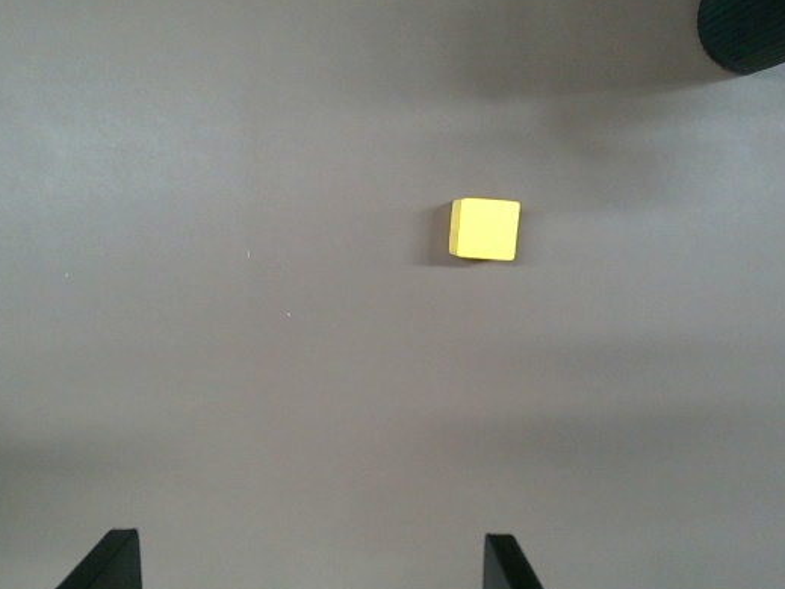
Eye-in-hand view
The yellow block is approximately 2.2 inches in width.
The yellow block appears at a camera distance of 19.4 inches.
